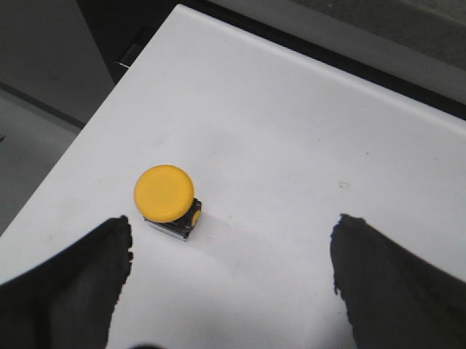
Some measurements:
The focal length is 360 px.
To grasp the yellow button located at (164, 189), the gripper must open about 4 cm.
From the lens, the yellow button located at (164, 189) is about 23 cm away.
